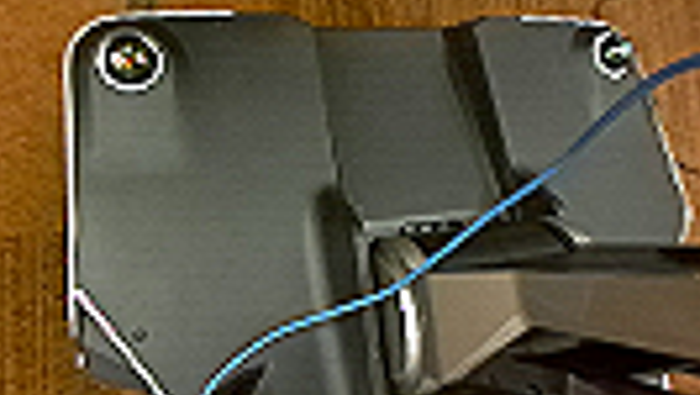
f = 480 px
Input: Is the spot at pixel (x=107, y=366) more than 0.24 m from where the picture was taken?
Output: yep
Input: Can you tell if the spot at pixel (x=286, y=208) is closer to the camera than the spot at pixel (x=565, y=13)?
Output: yep
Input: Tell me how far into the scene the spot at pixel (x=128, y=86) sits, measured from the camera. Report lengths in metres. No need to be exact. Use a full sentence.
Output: The distance between the lens and the spot at pixel (x=128, y=86) is 0.40 m.
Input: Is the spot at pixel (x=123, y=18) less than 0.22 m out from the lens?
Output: nope
